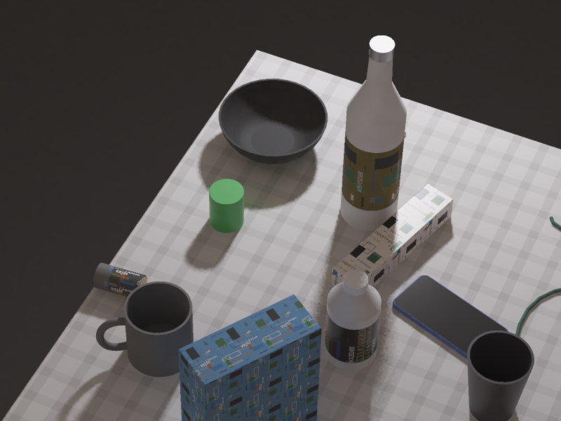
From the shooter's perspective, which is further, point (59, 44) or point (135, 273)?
point (59, 44)

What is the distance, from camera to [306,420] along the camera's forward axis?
2029mm

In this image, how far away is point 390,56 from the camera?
2073 millimetres

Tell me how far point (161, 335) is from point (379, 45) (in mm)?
437

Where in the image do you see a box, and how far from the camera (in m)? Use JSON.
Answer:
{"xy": [397, 236], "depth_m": 2.218}

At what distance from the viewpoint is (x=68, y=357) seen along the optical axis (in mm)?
2125

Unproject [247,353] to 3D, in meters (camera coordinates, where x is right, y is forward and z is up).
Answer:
(-0.036, 1.883, -0.157)

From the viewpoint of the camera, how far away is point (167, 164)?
11.894 ft

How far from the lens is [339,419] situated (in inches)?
81.46

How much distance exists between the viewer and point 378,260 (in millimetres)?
2191

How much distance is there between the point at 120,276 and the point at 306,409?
1.050ft

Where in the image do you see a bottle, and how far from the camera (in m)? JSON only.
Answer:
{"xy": [352, 322], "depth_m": 2.047}

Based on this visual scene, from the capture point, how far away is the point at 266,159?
7.536 ft

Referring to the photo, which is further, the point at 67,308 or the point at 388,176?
the point at 67,308

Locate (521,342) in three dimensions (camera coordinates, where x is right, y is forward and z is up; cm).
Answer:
(28.6, 203.1, -15.7)

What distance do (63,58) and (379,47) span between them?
1.875 metres

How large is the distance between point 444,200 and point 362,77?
1575 millimetres

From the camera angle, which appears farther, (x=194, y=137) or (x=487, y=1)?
(x=487, y=1)

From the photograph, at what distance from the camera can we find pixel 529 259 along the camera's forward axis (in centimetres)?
224.2
